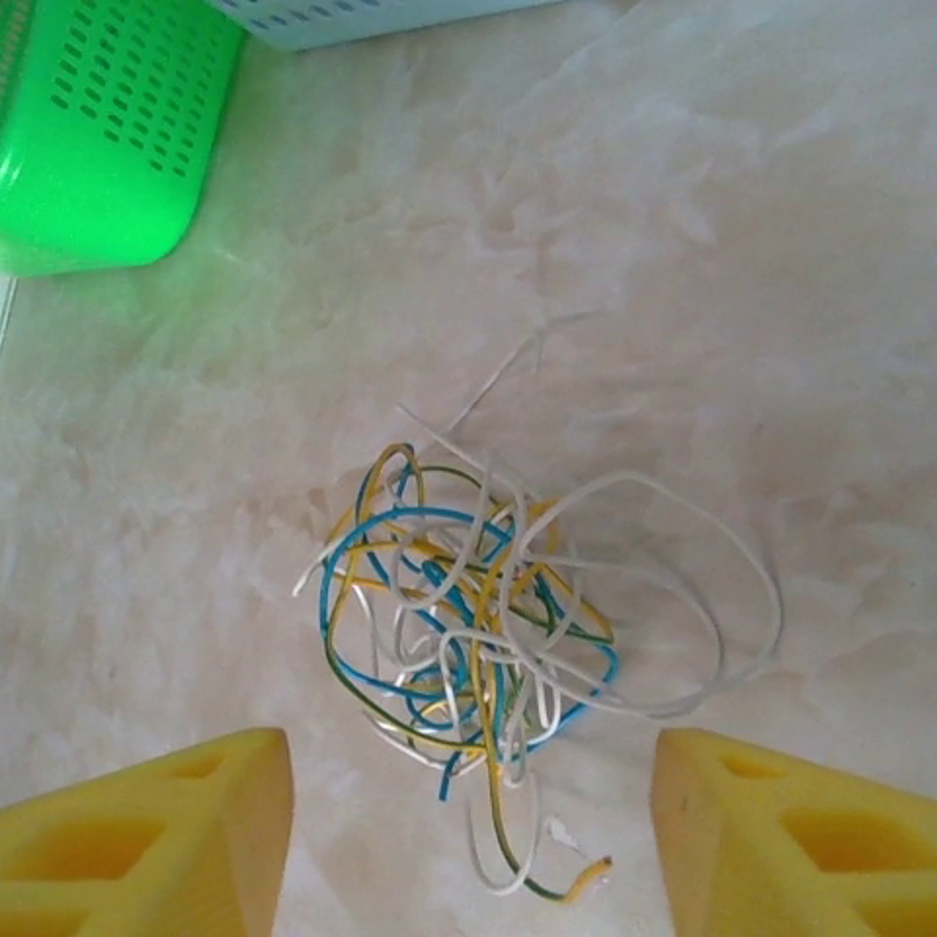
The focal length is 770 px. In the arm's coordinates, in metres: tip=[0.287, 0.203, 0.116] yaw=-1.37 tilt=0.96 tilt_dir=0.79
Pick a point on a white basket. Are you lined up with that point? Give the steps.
White basket: pixel (287, 34)
Where the gripper would land if lowered straight down: (760, 739)
Gap right in the picture ≈ -0.162 m
Gap up in the picture ≈ 0.288 m
Picture right, in the arm's axes = (cos(yaw), sin(yaw)) = (cos(-1.37), sin(-1.37)) = (0.199, -0.980)
Picture up, in the arm's axes = (-sin(yaw), cos(yaw)) = (0.980, 0.199)
Move = gap right × picture right + gap up × picture up = -0.162 × (0.199, -0.980) + 0.288 × (0.980, 0.199) = (0.250, 0.216) m
New position = tip + move = (0.287, 0.203) + (0.250, 0.216) = (0.537, 0.419) m
Length of the move = √(0.250² + 0.216²) = 0.330 m
Lined up (within 0.02 m)? 0.330 ≥ 0.02, so no
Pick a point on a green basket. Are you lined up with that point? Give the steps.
Green basket: pixel (36, 135)
Where the gripper would land if lowered straight down: (760, 739)
Gap right in the picture ≈ -0.215 m
Gap up in the picture ≈ 0.216 m
Picture right, in the arm's axes = (cos(yaw), sin(yaw)) = (cos(-1.37), sin(-1.37)) = (0.199, -0.980)
Picture up, in the arm's axes = (-sin(yaw), cos(yaw)) = (0.980, 0.199)
Move = gap right × picture right + gap up × picture up = -0.215 × (0.199, -0.980) + 0.216 × (0.980, 0.199) = (0.169, 0.254) m
New position = tip + move = (0.287, 0.203) + (0.169, 0.254) = (0.456, 0.457) m
Length of the move = √(0.169² + 0.254²) = 0.305 m
Lined up (within 0.02 m)? 0.305 ≥ 0.02, so no
